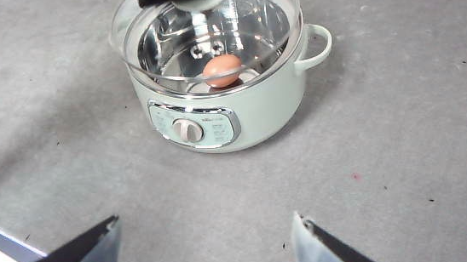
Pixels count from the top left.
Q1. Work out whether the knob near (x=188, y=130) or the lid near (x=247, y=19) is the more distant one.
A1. lid

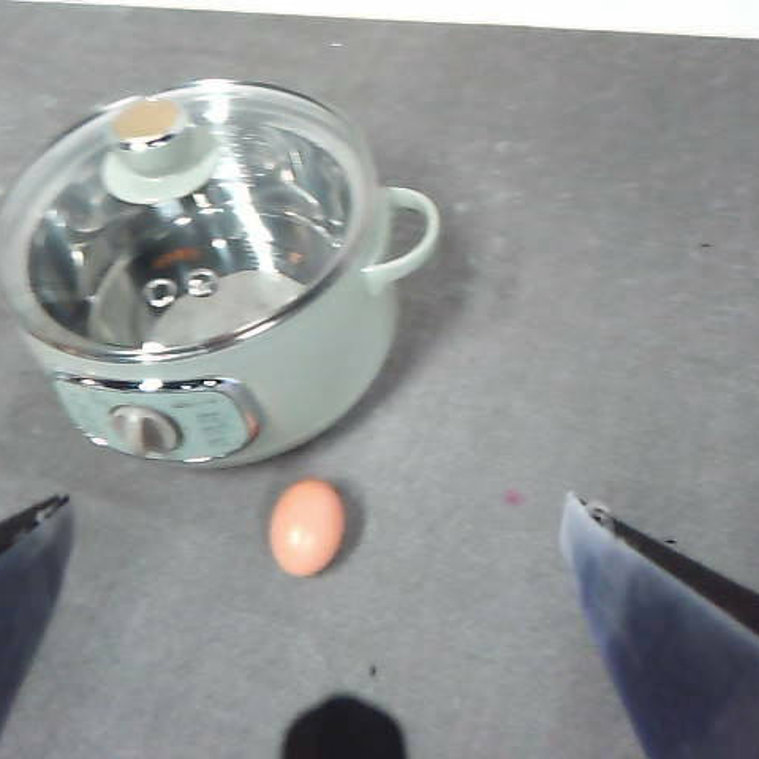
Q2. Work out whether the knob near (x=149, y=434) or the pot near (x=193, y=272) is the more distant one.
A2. pot

